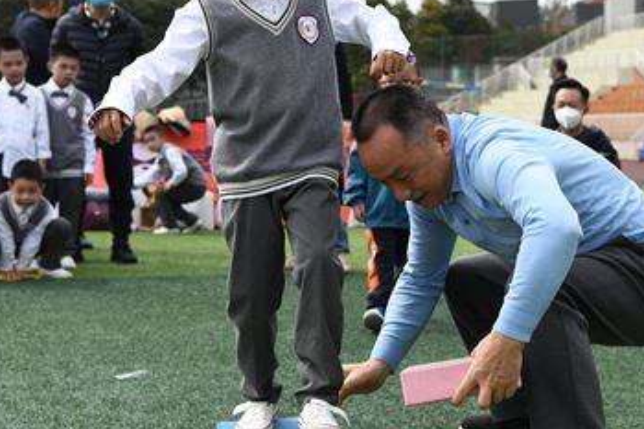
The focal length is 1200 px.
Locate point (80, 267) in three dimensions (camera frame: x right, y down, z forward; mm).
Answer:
(-1681, 373, 8511)

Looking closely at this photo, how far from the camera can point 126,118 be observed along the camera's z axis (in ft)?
10.8

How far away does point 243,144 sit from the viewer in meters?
3.70

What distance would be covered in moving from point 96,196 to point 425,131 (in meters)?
9.50

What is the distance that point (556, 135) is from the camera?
10.4ft

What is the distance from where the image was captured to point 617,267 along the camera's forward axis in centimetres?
317

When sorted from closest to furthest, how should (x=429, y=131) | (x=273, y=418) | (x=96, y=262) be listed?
(x=429, y=131)
(x=273, y=418)
(x=96, y=262)

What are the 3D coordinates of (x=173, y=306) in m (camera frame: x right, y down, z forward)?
(-0.81, 0.50, 6.63)

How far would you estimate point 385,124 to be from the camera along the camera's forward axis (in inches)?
113

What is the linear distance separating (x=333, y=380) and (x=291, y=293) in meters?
3.79

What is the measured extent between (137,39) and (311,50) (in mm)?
5171

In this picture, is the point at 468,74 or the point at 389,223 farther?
the point at 468,74

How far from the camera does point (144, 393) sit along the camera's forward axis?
441cm

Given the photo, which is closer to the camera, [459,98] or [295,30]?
[295,30]

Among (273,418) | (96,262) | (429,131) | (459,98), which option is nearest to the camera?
(429,131)

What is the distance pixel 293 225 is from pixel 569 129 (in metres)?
3.12

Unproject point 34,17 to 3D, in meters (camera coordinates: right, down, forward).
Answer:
(-2.18, -1.49, 9.32)

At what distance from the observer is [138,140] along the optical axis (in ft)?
41.3

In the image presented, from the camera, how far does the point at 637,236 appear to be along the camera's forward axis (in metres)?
3.23

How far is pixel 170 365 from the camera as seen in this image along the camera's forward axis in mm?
4955

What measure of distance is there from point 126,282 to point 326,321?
415cm

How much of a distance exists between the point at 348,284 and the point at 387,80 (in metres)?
4.32

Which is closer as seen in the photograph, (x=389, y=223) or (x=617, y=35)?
(x=389, y=223)
